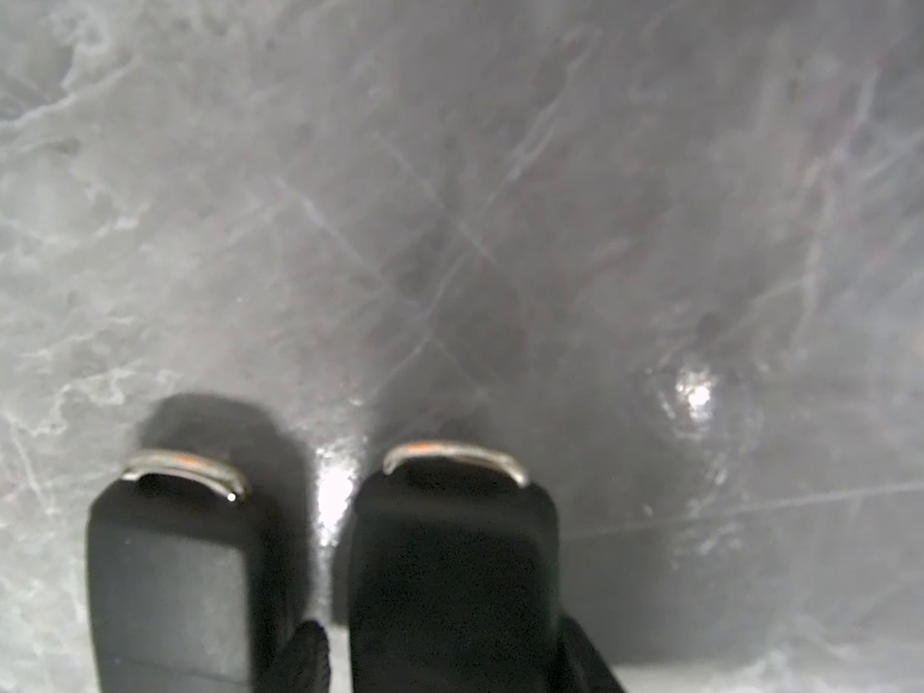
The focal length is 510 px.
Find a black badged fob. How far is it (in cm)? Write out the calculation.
Position in the image: (452, 563)
Opposite edges: (350, 633), (557, 633)
Size in pixels = 557 - 350 = 207 px
True size ≈ 3.1 cm
Distance from the camera = focal length * true size / size in pixels = 510 * 3.1 / 207 = 7.6 cm
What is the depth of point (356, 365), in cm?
8.4
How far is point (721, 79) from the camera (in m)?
0.065
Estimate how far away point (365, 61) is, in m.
0.070
